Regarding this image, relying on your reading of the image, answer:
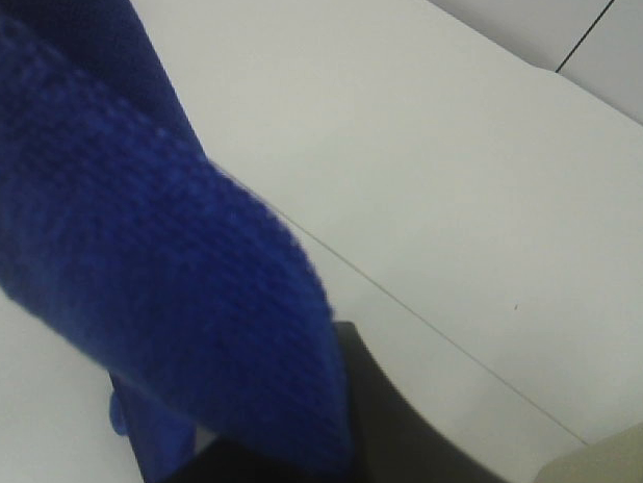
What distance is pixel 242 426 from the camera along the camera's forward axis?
7.6 centimetres

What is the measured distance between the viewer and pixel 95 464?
459mm

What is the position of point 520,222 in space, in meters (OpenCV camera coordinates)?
(0.277, -0.027, 0.727)

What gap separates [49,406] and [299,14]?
0.652 meters

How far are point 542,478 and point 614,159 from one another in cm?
53.4

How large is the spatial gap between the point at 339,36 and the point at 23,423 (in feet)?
2.191

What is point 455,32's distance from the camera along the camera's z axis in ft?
2.960

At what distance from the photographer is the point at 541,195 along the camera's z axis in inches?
30.00

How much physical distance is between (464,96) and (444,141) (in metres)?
0.112

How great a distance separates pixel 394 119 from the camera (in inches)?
30.11

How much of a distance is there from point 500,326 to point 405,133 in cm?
30.1

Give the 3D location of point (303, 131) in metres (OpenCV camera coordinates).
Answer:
(-0.025, -0.150, 0.708)

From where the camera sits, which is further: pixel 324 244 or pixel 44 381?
pixel 324 244

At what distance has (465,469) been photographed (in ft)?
0.218

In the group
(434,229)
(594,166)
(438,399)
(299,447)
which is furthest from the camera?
(594,166)

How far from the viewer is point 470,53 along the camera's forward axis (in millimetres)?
885

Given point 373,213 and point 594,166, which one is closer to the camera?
point 373,213

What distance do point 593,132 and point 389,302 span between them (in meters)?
0.510

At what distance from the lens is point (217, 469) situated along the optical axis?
0.215 feet

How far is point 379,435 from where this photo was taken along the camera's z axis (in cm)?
7.4

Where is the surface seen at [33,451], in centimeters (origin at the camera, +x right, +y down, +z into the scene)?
(-24.5, 17.8, 45.3)

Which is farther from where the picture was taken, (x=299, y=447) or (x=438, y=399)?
(x=438, y=399)

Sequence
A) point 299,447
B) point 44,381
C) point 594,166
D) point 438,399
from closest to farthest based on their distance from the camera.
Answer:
1. point 299,447
2. point 44,381
3. point 438,399
4. point 594,166
